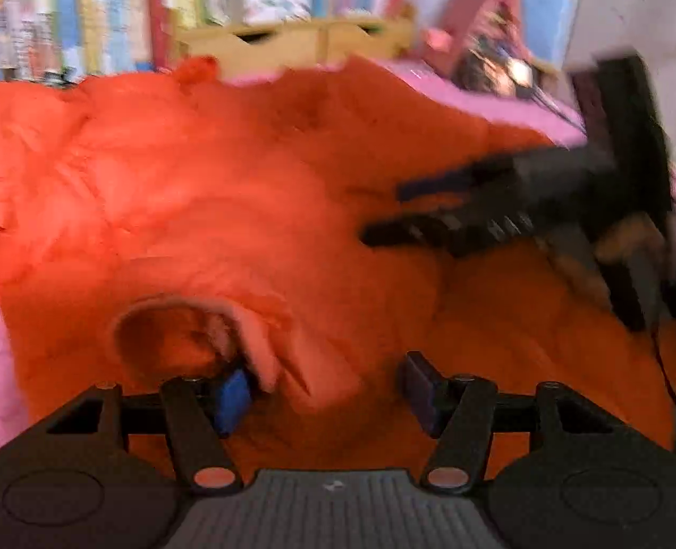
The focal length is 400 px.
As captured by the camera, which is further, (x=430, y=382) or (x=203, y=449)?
(x=430, y=382)

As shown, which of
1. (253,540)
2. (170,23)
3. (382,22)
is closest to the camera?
(253,540)

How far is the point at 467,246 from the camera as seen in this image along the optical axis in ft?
0.612

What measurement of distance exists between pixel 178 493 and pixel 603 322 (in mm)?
241

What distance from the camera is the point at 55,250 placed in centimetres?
15.5

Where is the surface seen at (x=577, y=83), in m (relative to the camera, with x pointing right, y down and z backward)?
(0.135, -0.106, -0.173)

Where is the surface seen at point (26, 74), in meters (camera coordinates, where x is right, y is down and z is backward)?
(-0.367, -0.233, -0.313)

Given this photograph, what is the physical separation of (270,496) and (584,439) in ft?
0.196

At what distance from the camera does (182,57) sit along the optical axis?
1.403ft

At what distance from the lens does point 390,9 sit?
647 mm

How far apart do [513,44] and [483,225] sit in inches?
23.93

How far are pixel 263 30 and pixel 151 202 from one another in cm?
43.0

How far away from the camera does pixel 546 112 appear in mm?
590

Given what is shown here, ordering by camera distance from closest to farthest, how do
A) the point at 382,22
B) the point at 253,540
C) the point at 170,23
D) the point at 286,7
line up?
1. the point at 253,540
2. the point at 170,23
3. the point at 286,7
4. the point at 382,22

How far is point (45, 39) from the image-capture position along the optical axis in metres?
0.310

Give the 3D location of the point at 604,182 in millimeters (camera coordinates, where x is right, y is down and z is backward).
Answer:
(129, -44, -157)

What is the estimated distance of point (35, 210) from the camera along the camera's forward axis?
0.485ft

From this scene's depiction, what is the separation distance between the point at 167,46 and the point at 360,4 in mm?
392

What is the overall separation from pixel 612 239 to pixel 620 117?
6.8cm

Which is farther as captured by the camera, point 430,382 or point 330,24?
point 330,24

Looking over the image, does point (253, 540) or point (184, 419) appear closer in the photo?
point (253, 540)

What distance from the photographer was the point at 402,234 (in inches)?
7.97

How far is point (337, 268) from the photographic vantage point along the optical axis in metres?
0.192
